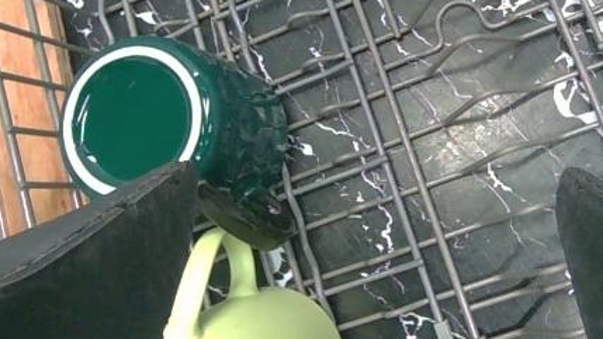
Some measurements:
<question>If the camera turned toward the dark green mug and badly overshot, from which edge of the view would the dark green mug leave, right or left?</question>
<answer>right</answer>
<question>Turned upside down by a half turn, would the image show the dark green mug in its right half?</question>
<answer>yes</answer>
